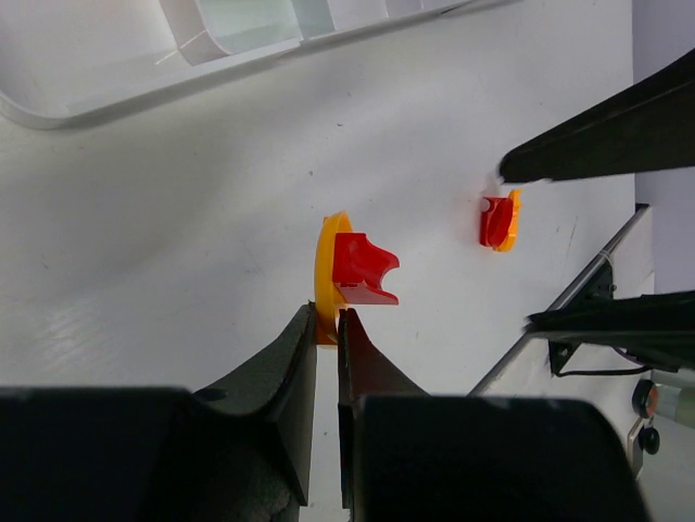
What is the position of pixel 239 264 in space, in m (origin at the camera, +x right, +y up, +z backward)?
(-0.066, -0.001, -0.262)

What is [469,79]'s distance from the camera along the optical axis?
381mm

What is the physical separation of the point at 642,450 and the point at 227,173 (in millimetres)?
1114

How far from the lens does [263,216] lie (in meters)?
0.268

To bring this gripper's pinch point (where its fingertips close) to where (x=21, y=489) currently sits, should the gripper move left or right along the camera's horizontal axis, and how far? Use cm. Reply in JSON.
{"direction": "left", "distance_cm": 1.6}

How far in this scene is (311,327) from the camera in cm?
12.2

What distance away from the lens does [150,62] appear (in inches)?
8.39

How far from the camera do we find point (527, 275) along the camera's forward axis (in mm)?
498

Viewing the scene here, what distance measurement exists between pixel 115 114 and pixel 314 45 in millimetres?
132

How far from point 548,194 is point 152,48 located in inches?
17.75

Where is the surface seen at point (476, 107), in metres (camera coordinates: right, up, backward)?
(0.121, 0.145, -0.392)

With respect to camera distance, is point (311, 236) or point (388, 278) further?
point (388, 278)

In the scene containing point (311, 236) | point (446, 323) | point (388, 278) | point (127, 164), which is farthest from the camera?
point (446, 323)

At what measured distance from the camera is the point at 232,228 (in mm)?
256

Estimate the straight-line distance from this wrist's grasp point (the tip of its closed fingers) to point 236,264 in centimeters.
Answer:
12.8

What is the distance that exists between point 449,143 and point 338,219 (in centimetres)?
26.6

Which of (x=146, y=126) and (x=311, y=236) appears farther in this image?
(x=311, y=236)

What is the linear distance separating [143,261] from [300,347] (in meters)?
0.158

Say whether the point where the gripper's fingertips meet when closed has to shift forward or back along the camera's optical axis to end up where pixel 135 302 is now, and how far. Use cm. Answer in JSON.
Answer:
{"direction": "forward", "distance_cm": 7.7}

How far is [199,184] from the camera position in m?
0.240

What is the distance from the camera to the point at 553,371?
56.4cm

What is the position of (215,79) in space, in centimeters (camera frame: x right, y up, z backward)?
(-7.3, 10.3, -23.7)

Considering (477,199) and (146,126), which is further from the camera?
(477,199)

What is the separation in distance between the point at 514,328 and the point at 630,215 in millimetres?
380

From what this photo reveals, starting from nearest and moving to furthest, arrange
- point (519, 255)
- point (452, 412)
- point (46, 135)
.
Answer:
1. point (452, 412)
2. point (46, 135)
3. point (519, 255)

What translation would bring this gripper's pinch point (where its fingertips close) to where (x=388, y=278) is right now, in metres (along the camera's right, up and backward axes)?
(0.040, 0.005, -0.198)

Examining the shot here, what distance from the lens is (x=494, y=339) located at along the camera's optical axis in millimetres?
470
